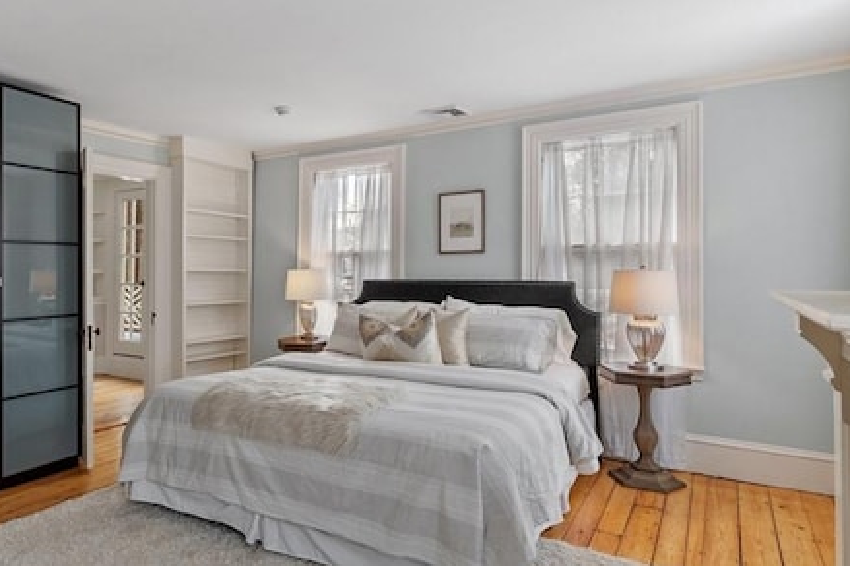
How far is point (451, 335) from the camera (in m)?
3.658
